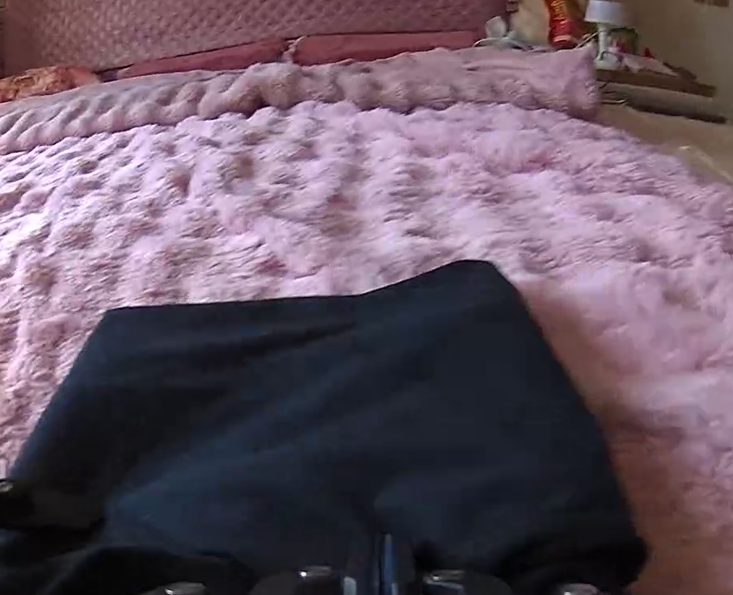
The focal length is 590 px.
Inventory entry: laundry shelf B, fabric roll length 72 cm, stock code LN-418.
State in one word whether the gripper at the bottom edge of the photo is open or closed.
Closed
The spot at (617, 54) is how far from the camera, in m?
1.452
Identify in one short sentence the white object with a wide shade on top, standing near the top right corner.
It is a small table lamp.
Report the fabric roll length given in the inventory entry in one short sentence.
The fabric roll length is 72 cm.
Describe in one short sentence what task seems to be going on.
A piece of clothing seems to be getting folded or laid out on a bed.
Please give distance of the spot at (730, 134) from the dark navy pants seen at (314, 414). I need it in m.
1.274
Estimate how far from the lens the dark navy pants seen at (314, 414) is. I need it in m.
0.215
